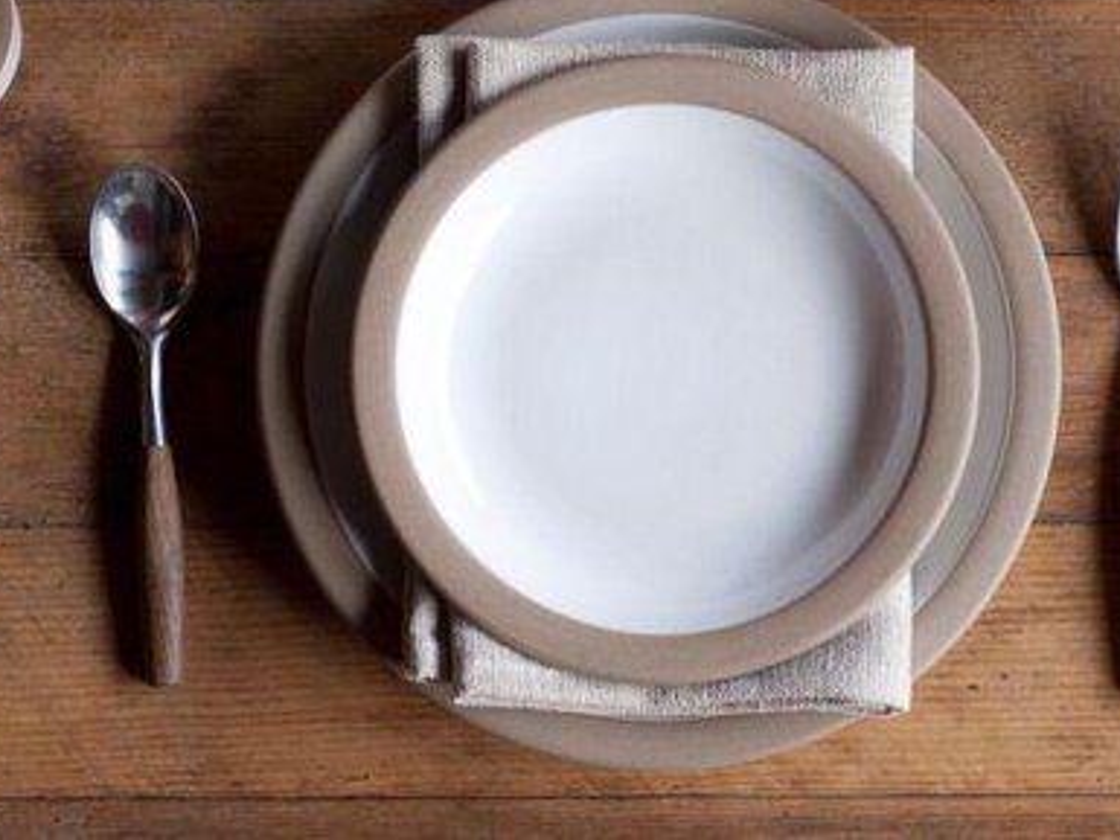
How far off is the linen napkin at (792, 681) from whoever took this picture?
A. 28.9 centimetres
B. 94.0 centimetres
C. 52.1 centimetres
B.
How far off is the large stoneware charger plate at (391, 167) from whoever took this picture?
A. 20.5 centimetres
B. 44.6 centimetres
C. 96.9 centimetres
C.
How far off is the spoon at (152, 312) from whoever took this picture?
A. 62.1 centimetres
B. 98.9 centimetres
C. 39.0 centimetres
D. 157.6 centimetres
B.
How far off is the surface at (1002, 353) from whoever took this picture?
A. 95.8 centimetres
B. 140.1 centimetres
A.
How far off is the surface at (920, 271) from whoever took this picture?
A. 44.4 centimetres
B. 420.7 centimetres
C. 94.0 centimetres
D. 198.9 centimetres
C.
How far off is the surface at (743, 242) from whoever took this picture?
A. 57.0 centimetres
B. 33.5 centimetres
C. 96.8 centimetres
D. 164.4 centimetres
C.
